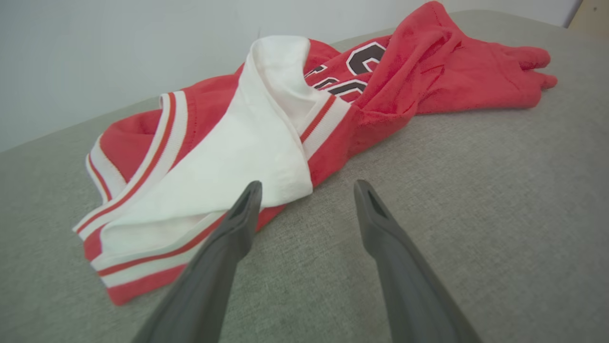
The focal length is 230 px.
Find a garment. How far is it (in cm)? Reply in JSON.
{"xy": [271, 123], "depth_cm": 13.7}
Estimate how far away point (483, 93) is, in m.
0.190
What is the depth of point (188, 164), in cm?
13.7
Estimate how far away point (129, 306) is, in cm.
11.6
